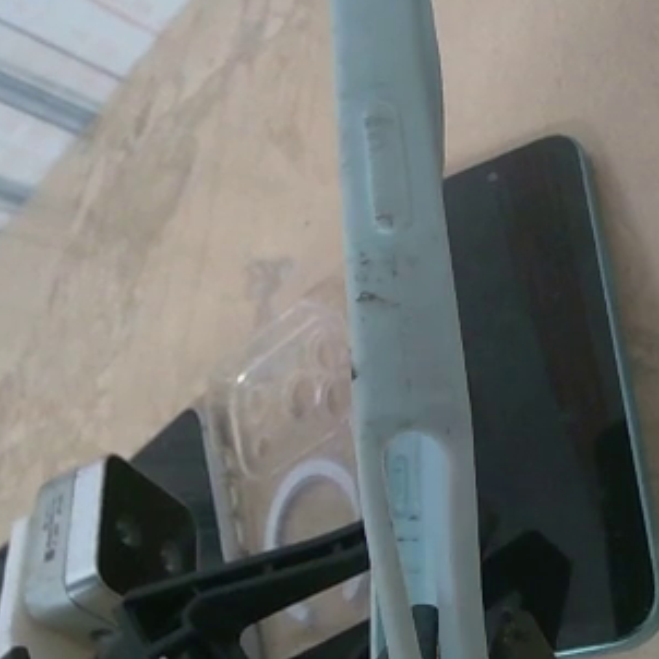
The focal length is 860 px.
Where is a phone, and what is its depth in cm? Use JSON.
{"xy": [548, 345], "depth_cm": 23.7}
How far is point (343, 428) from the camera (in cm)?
30.1
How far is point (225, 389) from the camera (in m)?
0.355
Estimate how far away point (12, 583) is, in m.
0.211
